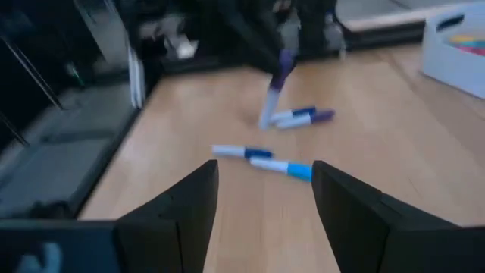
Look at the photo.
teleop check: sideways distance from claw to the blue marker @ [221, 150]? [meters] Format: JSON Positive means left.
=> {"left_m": 0.039}
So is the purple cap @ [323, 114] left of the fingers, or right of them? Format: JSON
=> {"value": "right"}
